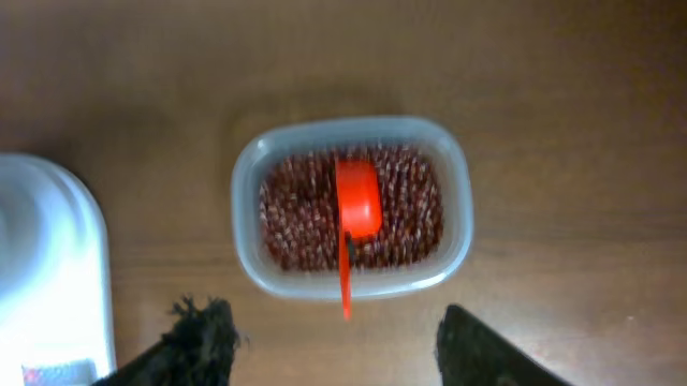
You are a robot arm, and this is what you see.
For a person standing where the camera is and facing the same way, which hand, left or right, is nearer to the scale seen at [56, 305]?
left
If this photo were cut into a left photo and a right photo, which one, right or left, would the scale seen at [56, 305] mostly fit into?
left
